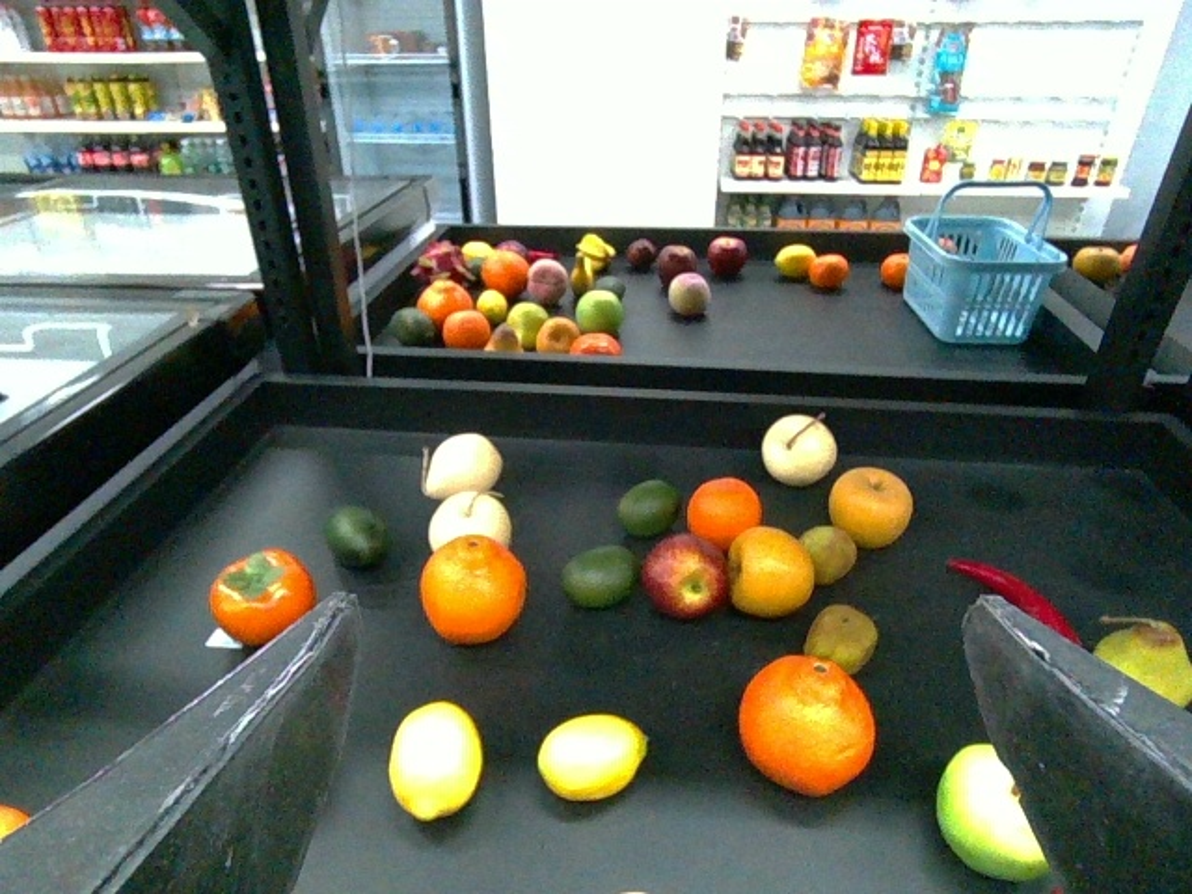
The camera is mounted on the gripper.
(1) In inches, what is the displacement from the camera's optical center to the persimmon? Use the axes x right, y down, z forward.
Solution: (-12.1, 4.9, 26.4)
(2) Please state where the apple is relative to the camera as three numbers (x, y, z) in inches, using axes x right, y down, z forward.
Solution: (3.3, 4.5, 27.6)
